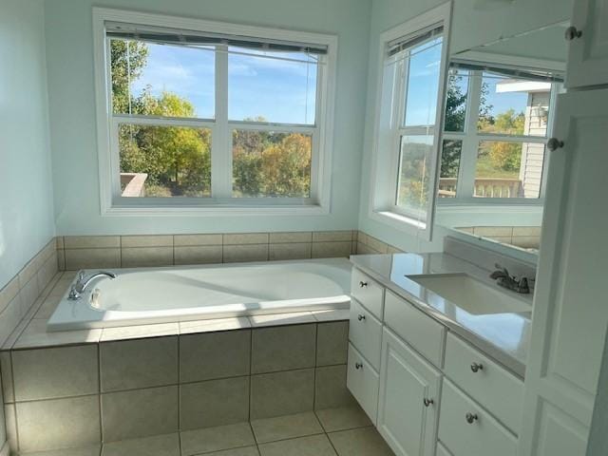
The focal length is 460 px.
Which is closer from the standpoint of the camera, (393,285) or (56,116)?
(393,285)

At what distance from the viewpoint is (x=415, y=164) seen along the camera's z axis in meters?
2.96

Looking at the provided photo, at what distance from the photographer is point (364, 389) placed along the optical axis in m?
2.24

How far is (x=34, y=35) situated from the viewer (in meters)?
2.62

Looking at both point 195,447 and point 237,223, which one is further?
point 237,223

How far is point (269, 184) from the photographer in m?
3.47

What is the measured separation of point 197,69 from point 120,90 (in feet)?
1.73

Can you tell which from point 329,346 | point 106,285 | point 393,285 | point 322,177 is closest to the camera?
point 393,285

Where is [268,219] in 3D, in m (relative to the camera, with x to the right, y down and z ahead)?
(-0.26, -0.06, 3.41)

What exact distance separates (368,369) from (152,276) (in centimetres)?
160

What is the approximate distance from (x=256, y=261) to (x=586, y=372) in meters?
2.63

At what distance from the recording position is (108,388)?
7.00 feet

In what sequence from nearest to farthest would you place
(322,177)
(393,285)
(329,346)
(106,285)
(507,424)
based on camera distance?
(507,424)
(393,285)
(329,346)
(106,285)
(322,177)

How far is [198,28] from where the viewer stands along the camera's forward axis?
3016 mm

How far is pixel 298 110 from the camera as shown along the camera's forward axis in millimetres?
3428

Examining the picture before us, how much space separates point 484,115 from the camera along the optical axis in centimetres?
223

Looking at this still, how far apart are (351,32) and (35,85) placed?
2.08 m

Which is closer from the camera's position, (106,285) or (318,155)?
(106,285)

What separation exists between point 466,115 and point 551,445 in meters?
1.70

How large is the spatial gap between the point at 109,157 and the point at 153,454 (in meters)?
1.87

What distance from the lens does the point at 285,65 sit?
3332mm

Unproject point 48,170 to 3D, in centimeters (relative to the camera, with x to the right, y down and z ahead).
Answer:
(-160, -36, 289)

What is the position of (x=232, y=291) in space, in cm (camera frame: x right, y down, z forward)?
(-50, 44, 321)
